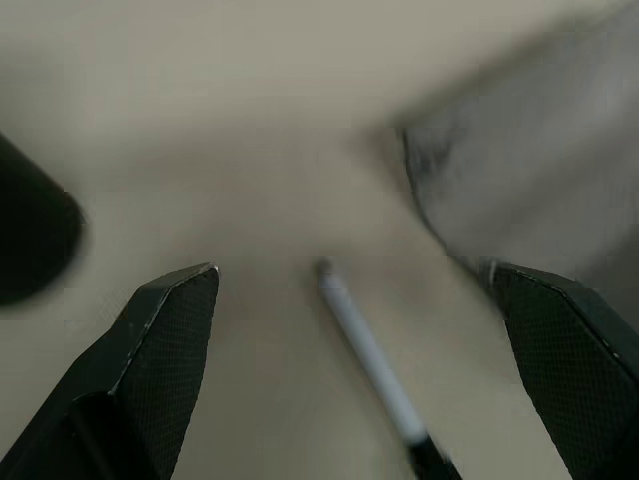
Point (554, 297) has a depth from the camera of three inches.
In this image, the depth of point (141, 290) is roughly three inches.
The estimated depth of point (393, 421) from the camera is five inches.
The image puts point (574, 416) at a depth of three inches.
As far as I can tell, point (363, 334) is six inches from the camera.
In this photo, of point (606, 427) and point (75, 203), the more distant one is point (75, 203).
